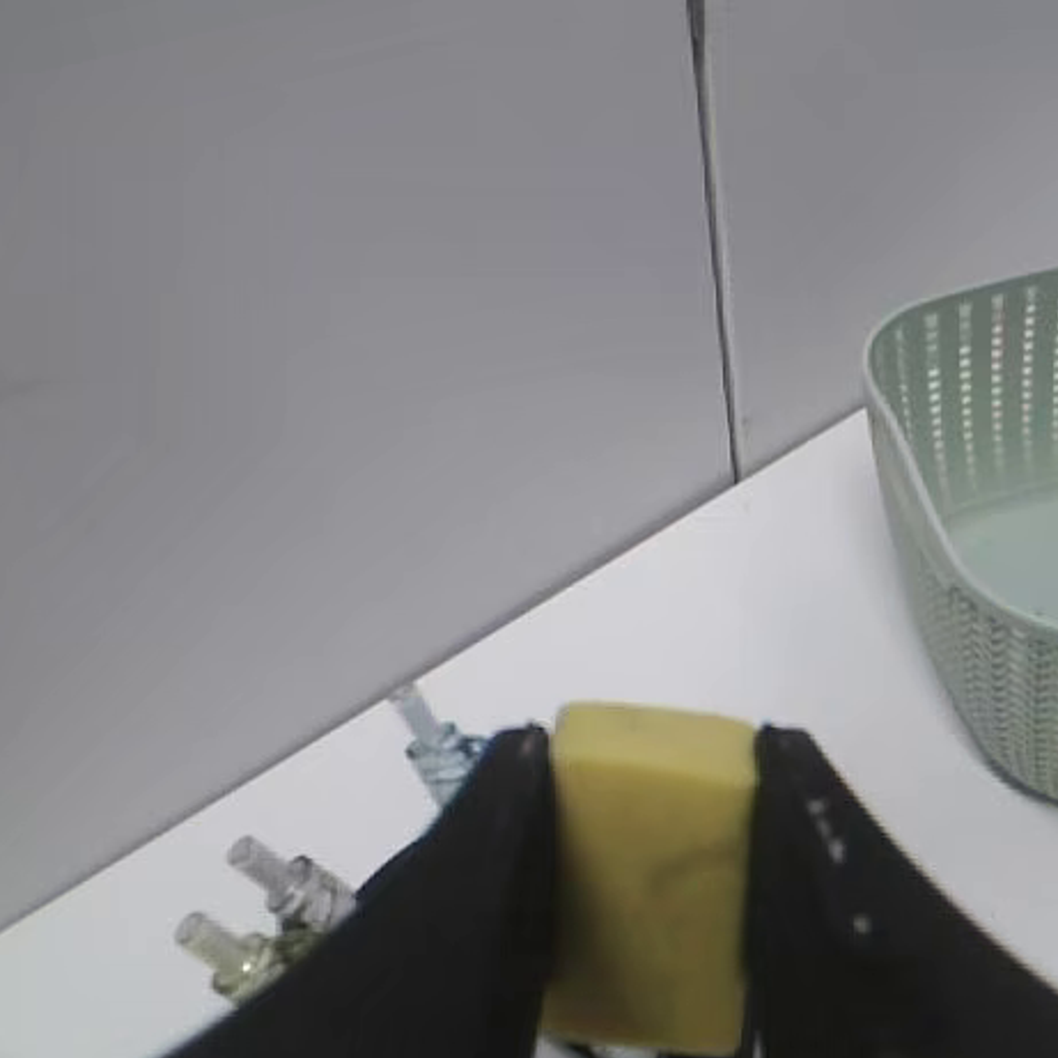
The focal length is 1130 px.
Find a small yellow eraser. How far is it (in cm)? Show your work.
Pixel: (652, 781)
Opposite edges: (639, 1044), (657, 710)
Apparent span = √((657 − 639)² + (1044 − 710)²) = 334 px
Physical span ≈ 3.2 cm
Depth = focal length × physical span ÷ apparent span = 1130 × 3.2 ÷ 334 = 10.8 cm
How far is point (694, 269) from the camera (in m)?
0.379
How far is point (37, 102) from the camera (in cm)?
24.5
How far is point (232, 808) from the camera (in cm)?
35.3
